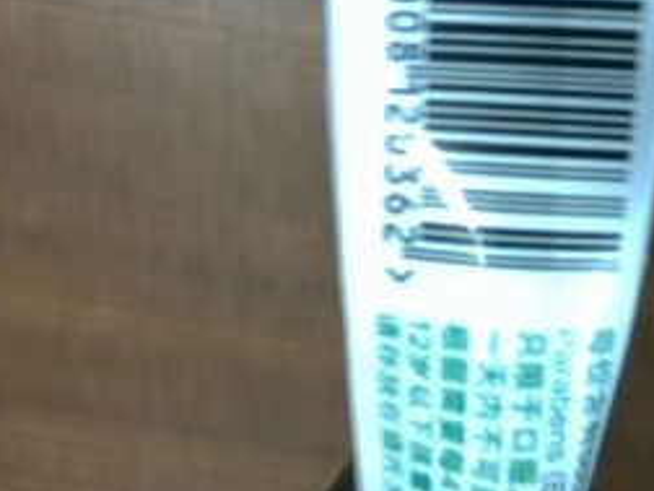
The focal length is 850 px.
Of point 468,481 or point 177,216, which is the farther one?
point 177,216

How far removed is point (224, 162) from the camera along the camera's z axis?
0.120m

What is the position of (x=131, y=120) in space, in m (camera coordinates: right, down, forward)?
(-0.027, -0.018, 0.122)

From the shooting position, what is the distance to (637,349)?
4.41 inches

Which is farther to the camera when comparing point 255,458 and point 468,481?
point 255,458

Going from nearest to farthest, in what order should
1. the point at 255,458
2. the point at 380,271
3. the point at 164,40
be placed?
1. the point at 380,271
2. the point at 164,40
3. the point at 255,458

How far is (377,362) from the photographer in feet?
0.216

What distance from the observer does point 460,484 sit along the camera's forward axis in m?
0.066

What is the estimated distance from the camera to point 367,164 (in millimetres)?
62

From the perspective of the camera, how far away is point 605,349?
62 millimetres

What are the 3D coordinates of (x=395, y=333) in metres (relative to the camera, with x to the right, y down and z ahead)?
(0.005, 0.007, 0.065)

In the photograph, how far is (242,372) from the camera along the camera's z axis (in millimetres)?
132

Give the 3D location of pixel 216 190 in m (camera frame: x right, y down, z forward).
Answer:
(-0.015, -0.008, 0.122)

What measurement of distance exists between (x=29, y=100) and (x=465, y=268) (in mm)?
85

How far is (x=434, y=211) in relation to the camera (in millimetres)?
61

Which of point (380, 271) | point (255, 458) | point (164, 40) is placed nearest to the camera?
point (380, 271)

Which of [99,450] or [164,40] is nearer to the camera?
[164,40]

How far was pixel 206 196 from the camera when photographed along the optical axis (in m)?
0.123

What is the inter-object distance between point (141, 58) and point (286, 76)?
21 mm
